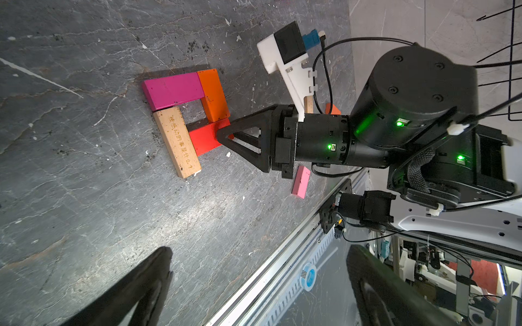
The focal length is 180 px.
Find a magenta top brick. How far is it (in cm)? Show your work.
Pixel: (176, 90)
Opposite edges: (146, 97), (200, 82)
Apparent size = sqrt((200 - 146)^2 + (97 - 82)^2) = 56 px
Physical size ≈ 6.1 cm
Depth = focal length * physical size / apparent size = 180 * 6.1 / 56 = 19.6 cm
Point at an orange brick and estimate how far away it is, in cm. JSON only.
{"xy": [214, 103], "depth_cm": 23.7}
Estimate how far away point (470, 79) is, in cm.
12.6
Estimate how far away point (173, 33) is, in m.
0.214
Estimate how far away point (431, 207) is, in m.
0.192
